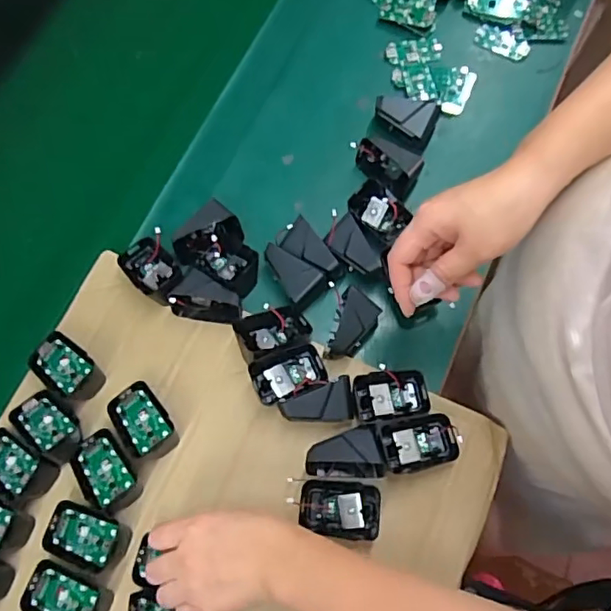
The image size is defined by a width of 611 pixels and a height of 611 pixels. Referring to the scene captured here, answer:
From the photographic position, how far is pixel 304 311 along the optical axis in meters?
0.559

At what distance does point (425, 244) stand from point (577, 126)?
11.7 centimetres

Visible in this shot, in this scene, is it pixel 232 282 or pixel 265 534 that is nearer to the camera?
pixel 265 534

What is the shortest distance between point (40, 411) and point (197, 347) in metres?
0.153

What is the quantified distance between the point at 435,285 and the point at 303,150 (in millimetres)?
291

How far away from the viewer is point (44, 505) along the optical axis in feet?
1.654

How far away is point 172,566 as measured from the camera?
0.413 meters

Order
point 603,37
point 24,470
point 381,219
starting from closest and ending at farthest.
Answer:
point 24,470, point 381,219, point 603,37

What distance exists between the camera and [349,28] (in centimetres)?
68.3

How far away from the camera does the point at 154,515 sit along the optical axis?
19.84 inches

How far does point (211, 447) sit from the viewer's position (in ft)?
1.713

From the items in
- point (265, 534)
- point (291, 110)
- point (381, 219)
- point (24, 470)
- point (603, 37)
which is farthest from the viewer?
point (603, 37)

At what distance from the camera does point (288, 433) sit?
20.54 inches

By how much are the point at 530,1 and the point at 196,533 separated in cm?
67.8

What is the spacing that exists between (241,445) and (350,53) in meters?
0.464

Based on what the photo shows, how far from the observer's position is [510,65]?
0.663 m

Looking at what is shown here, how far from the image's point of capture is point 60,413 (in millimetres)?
513

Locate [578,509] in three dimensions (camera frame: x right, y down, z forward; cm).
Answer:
(21.4, 15.9, 44.1)

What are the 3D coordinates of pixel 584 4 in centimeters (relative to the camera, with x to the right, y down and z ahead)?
(33.3, -36.0, 67.4)

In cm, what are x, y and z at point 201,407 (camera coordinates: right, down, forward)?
(-9.8, 9.6, 53.3)

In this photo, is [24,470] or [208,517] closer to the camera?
[208,517]

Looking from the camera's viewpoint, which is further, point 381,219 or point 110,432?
point 381,219

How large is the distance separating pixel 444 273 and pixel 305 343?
6.84 inches
